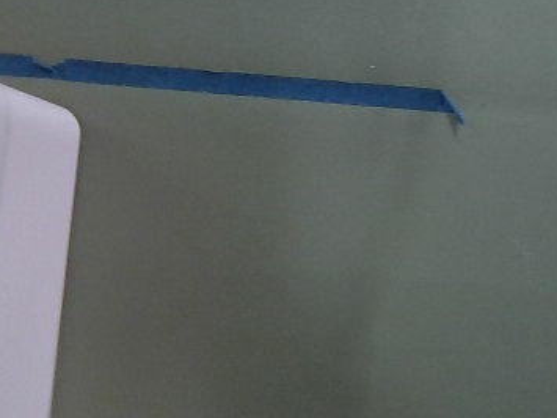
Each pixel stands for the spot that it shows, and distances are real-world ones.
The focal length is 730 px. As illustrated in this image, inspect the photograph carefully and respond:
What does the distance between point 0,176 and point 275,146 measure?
124 millimetres

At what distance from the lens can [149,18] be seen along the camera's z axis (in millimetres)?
325

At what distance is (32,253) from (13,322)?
0.085 feet

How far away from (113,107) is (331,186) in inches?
4.08

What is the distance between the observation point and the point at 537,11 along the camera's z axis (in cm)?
31.0

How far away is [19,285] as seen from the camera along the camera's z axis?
0.274m

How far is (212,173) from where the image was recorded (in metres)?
0.328

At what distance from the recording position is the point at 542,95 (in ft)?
1.025

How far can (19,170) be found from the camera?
0.835 feet

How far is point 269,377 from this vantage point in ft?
1.095

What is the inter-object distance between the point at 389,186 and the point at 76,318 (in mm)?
152

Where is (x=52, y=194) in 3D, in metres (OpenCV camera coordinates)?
(-0.090, -0.006, 0.300)

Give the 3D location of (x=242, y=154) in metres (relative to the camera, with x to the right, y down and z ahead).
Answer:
(-0.016, -0.024, 0.326)

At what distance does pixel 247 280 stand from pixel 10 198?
11.6 centimetres

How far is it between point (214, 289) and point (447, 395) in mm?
115

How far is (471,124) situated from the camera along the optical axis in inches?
12.46

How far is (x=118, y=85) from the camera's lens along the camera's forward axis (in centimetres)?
32.9

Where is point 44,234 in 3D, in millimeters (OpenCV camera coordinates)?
(-91, 10, 295)
